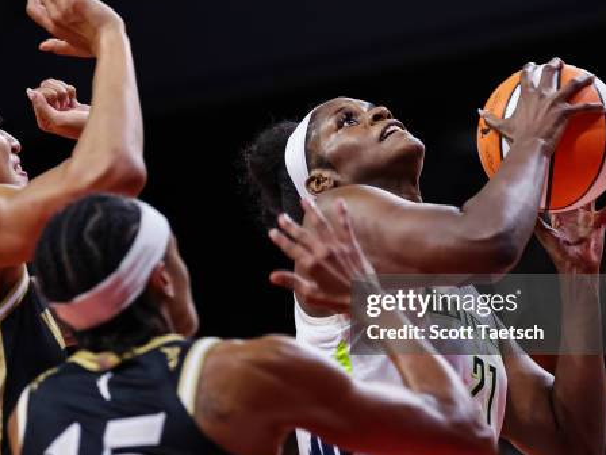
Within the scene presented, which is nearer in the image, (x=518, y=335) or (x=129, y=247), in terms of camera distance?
(x=129, y=247)

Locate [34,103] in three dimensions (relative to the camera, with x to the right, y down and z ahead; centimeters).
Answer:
(-82, -38, 758)

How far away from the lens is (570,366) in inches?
305

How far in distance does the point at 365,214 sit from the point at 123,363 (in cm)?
145

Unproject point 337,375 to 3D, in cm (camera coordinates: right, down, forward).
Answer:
(7, 30, 497)

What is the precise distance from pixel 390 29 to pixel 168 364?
44.1ft

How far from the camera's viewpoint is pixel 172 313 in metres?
5.38

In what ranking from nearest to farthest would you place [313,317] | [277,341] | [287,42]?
[277,341] < [313,317] < [287,42]

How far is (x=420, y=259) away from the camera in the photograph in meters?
6.21

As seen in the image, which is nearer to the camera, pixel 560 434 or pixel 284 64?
pixel 560 434

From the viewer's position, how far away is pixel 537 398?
7838mm

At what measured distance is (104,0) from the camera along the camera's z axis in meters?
20.8

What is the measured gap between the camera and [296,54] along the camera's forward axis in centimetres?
1915

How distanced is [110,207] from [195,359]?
1.24ft

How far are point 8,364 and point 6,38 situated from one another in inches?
581

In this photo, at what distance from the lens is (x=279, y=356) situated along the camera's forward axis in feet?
16.1

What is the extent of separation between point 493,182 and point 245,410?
153 centimetres

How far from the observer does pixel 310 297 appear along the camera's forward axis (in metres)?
5.63

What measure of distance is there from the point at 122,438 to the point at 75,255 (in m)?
0.39

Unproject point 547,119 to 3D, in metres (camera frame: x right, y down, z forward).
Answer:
(0.64, -0.28, 6.54)

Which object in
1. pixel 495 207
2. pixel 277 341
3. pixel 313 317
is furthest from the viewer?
pixel 313 317

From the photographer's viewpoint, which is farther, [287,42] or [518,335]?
[287,42]

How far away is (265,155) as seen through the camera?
325 inches
